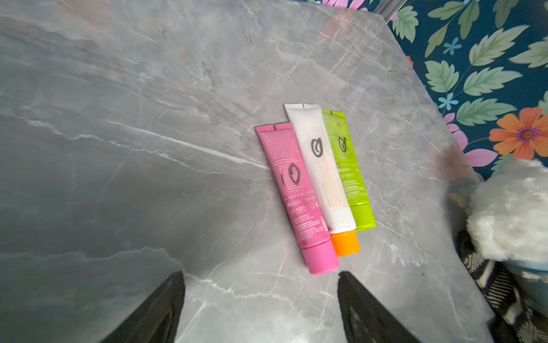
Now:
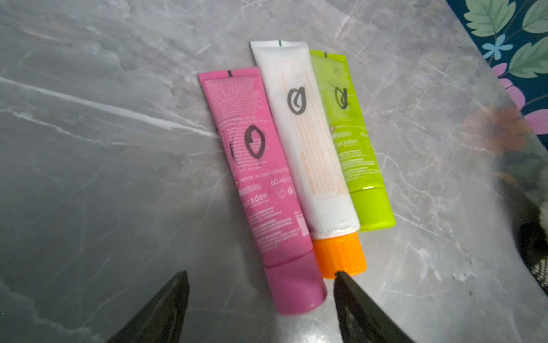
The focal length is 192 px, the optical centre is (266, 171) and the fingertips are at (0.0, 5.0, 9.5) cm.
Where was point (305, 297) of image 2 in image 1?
[327, 265]
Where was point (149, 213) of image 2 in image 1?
[234, 215]
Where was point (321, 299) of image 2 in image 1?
[336, 266]
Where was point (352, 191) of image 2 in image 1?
[351, 205]
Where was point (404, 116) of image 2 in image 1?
[382, 154]
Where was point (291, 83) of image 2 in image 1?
[312, 135]
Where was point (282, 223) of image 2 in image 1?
[314, 223]
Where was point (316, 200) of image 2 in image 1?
[332, 210]
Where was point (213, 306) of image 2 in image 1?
[273, 272]
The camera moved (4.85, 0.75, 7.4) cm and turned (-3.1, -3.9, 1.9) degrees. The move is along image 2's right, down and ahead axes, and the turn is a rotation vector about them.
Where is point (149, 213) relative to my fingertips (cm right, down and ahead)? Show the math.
In image 1: (234, 215)
Lens distortion: small
Corrected for the turn = (234, 215) rotated by (3.1, 3.9, -1.9) degrees = (249, 205)
Parallax in x = 249 - 149 = 100 px
Pixels from centre = 249 - 266 = -17 px
Depth = (focal length * move right - pixels from centre * move ahead) / parallax = (192 * 4.85 - (-17) * 7.4) / 100 = (931.2 - (-125.8)) / 100 = 1057 / 100 = 10.6 cm
Right of the camera = (x - centre x) * depth / focal length = (149 - 266) * 10.6 / 192 = -6.5 cm
Down from the camera = (y - centre y) * depth / focal length = (213 - 171) * 10.6 / 192 = 2.3 cm
From the fingertips = (right, down, depth) - fingertips = (-6.5, 2.3, 10.6) - (0.0, 5.0, 9.5) = (-6.5, -2.7, 1.1) cm
If I closed now, would that point be between the fingertips? no
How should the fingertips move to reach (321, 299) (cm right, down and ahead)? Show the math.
In image 1: (336, 266)
Lens distortion: small
Corrected for the turn = (336, 266) rotated by (3.1, 3.9, -1.9) degrees = (352, 253)
Parallax in y = 253 - 299 = -46 px
Pixels from centre = 253 - 171 = 82 px
Depth = (focal length * move down - pixels from centre * move ahead) / parallax = (192 * 0.75 - 82 * 7.4) / (-46) = (144 - 606.8) / (-46) = -462.8 / (-46) = 10.1 cm
Right of the camera: about 2.9 cm
Down from the camera: about 6.3 cm
From the fingertips = (right, down, depth) - fingertips = (2.9, 6.3, 10.1) - (0.0, 5.0, 9.5) = (2.9, 1.3, 0.6) cm
If I closed now, would that point be between the fingertips? maybe
